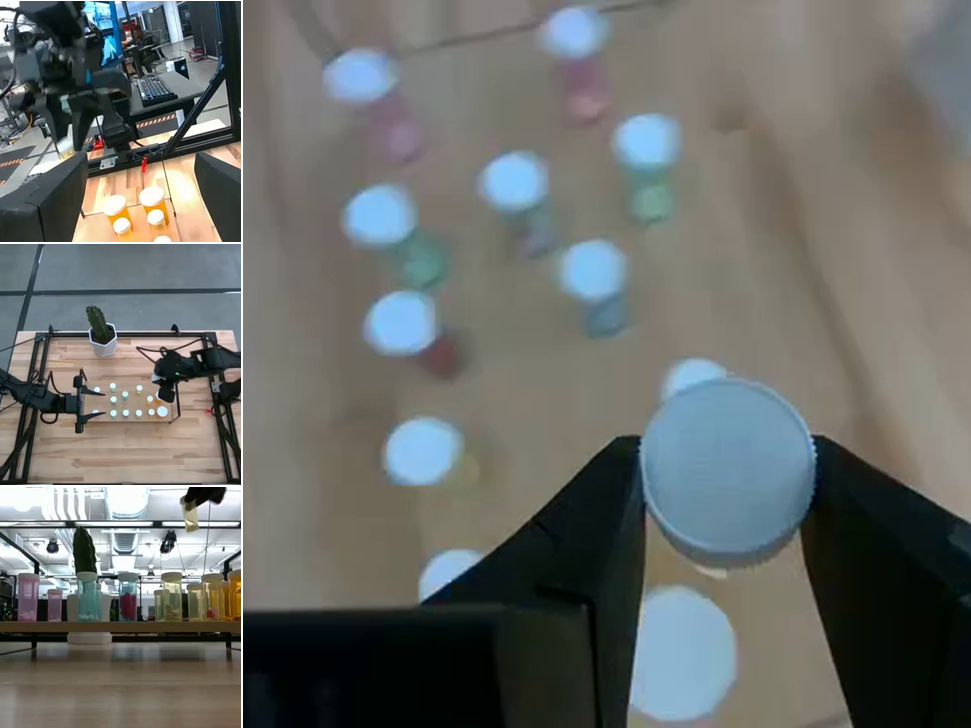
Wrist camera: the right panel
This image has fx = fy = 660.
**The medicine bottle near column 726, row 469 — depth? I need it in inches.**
3.7 in

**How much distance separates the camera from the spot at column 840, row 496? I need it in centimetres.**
8.7 cm

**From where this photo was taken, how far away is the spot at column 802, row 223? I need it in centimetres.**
39.3 cm

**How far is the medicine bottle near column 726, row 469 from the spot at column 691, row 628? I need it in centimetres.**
16.2 cm

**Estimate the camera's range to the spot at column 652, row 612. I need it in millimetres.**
238 mm

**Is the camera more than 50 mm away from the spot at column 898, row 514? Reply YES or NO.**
YES

